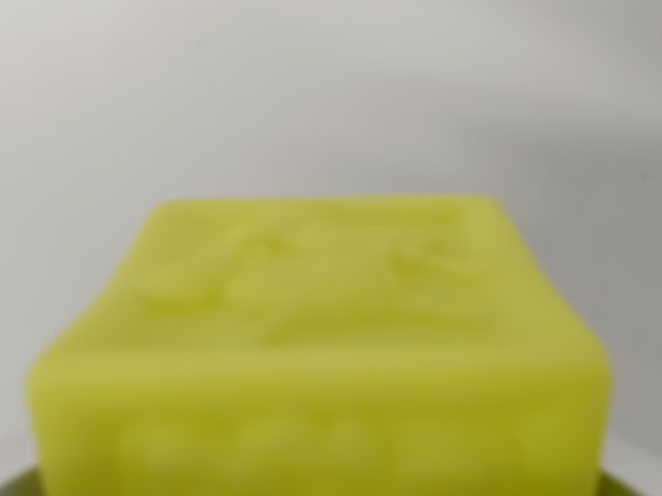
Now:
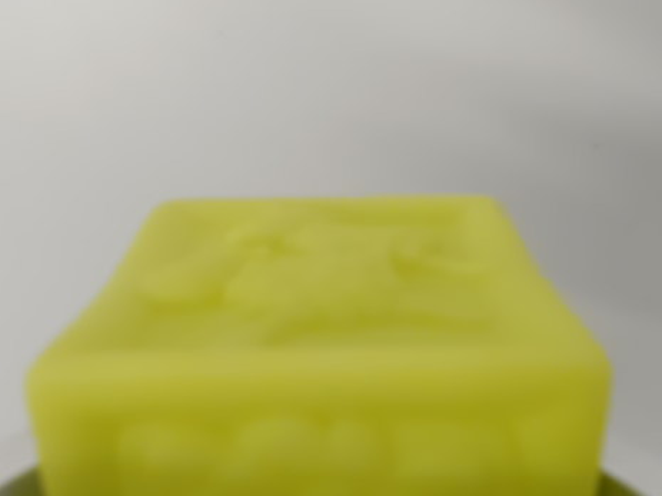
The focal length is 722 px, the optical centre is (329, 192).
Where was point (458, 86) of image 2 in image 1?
[481, 106]
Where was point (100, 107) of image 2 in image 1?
[55, 132]
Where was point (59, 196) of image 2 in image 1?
[7, 236]
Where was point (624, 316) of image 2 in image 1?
out of view
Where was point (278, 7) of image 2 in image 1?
[265, 13]
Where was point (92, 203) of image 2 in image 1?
[47, 244]
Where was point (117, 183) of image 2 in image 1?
[77, 221]
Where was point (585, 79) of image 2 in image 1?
[633, 98]
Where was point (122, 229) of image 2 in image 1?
[83, 274]
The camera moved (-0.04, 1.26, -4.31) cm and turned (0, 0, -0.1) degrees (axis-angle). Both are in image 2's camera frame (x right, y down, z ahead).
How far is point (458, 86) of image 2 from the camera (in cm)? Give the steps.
Match in image 1: (481, 106)
Lens distortion: small
With the camera's turn undone = (481, 106) rotated by (0, 0, 0.1) degrees = (481, 106)
Parallax in x = 481 − 458 = 23 px
Pixels from centre = 481 − 329 = 152 px
Depth = (focal length × move right − pixels from centre × move ahead) ÷ parallax = (722 × (-0.04) − 152 × (-4.31)) ÷ 23 = (-28.88 − (-655.12)) ÷ 23 = 626.24 ÷ 23 = 27.2 cm
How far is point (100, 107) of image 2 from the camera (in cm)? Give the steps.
Match in image 1: (55, 132)
Lens distortion: small
With the camera's turn undone = (55, 132) rotated by (0, 0, 0.1) degrees = (55, 132)
Parallax in x = 55 − 100 = -45 px
Pixels from centre = 55 − 329 = -274 px
Depth = (focal length × move right − pixels from centre × move ahead) ÷ parallax = (722 × (-0.04) − (-274) × (-4.31)) ÷ (-45) = (-28.88 − 1180.94) ÷ (-45) = -1209.82 ÷ (-45) = 26.9 cm
